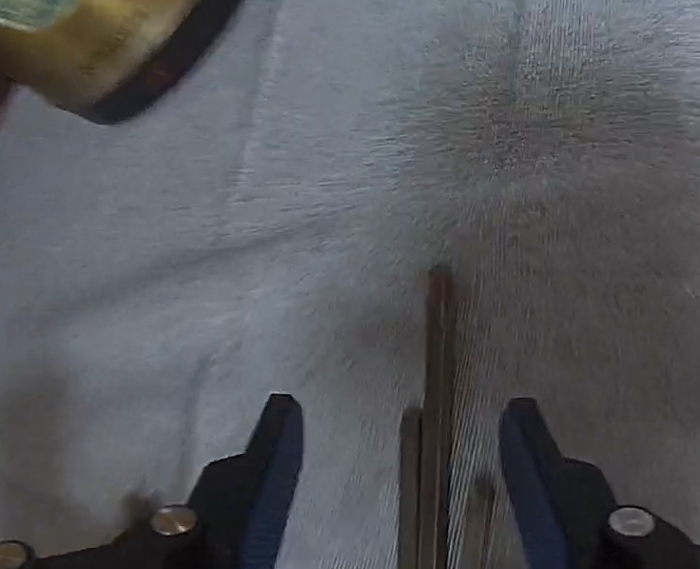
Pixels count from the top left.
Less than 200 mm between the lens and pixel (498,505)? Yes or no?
Yes.

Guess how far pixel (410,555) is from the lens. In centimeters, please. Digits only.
14.5

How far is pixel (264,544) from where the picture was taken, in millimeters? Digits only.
87

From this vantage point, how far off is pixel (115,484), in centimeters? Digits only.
21.4

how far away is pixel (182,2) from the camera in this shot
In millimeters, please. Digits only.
229

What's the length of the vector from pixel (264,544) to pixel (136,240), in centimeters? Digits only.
18.5

